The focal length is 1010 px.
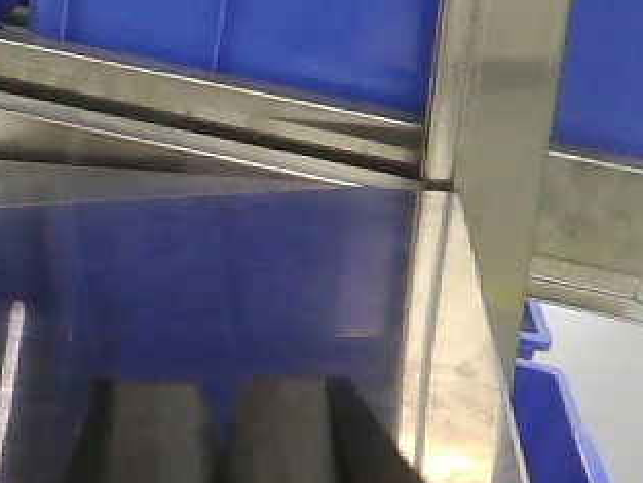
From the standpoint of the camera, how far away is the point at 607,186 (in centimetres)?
66.2

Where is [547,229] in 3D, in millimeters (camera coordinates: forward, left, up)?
(675, -144, 9)

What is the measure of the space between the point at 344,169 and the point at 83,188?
0.516 feet

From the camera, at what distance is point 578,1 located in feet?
2.08

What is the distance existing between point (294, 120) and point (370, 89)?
5.7 centimetres

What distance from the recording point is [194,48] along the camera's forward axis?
63.6cm

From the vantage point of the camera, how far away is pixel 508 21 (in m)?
0.55

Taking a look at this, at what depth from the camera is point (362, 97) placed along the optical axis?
2.111ft

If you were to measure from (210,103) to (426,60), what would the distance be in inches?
5.32

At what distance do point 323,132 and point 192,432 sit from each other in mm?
524

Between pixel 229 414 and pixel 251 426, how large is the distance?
0.29 metres

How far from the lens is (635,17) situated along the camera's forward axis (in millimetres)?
642

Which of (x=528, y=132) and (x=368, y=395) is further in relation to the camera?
(x=528, y=132)

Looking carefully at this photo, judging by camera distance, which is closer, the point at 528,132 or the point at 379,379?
the point at 379,379

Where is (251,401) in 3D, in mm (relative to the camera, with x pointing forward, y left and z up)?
(109, 7, -17)

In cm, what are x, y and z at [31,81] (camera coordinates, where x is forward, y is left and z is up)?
(60.9, 17.8, 9.9)

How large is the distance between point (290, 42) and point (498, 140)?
0.15 m

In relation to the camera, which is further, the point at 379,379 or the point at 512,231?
the point at 512,231

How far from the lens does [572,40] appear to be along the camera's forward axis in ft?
2.12

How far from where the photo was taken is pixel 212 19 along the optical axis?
627mm

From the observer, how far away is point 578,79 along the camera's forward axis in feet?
2.16
